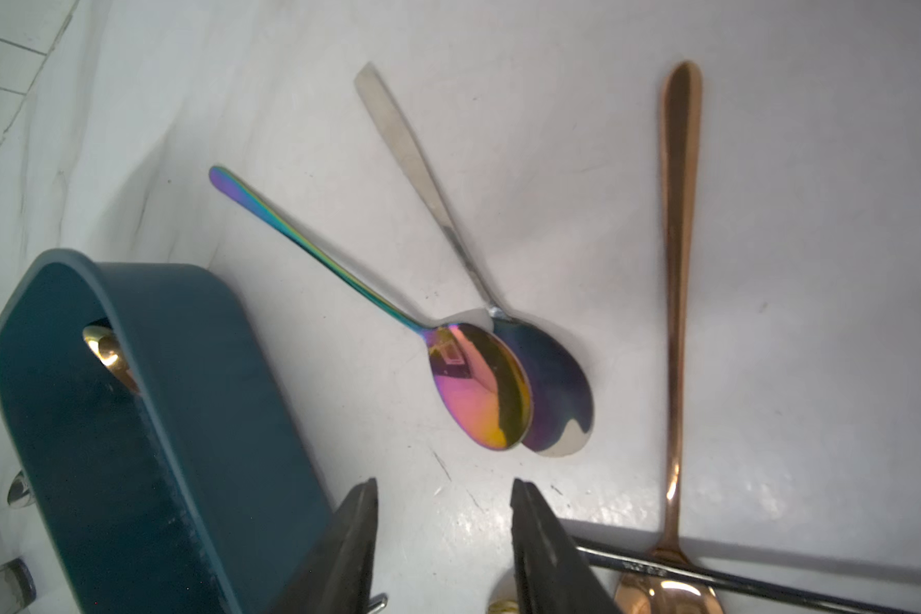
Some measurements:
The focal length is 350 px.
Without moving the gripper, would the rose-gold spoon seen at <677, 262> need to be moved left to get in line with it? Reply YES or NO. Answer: YES
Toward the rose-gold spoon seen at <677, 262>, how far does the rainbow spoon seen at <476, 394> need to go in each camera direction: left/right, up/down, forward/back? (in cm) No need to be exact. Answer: Right 7 centimeters; up 5 centimeters; back 2 centimeters
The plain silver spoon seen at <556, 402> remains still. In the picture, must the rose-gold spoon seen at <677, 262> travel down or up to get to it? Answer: Down
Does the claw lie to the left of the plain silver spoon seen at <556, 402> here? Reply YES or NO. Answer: YES
